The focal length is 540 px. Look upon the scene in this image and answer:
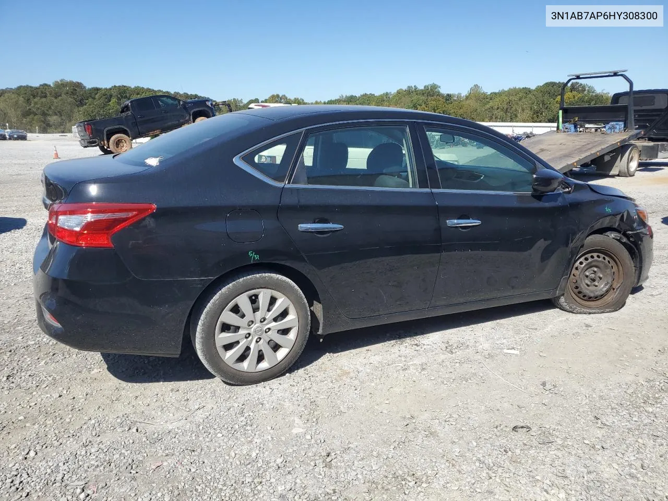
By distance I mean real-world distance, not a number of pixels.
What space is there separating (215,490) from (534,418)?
179 centimetres

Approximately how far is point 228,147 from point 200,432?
1.64 meters

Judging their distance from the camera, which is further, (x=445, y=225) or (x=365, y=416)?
(x=445, y=225)

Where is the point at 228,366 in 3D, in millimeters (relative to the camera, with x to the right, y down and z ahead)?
(-639, 702, 3248)

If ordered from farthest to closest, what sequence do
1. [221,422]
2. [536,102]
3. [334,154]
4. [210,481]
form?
[536,102] → [334,154] → [221,422] → [210,481]

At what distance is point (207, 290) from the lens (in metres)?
3.14

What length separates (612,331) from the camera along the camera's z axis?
429cm

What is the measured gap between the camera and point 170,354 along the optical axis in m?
3.18

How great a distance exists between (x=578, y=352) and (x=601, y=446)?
123 cm

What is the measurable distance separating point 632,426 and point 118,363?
3.21 m

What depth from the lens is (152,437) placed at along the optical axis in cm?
283

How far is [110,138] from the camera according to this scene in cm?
1972

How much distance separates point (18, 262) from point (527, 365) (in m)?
5.45

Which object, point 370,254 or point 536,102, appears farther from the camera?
point 536,102

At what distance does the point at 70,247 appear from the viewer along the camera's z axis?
287 centimetres

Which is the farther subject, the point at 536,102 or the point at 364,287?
the point at 536,102

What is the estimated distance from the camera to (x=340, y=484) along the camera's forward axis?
250cm

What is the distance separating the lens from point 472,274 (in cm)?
392

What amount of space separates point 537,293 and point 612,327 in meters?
0.70

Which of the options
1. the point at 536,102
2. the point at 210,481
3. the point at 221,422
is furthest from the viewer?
the point at 536,102

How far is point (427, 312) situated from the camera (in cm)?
388

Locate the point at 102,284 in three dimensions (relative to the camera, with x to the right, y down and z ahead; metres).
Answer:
(-1.25, 0.18, 2.89)

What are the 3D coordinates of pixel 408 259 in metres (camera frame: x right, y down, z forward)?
(0.50, 0.06, 3.64)
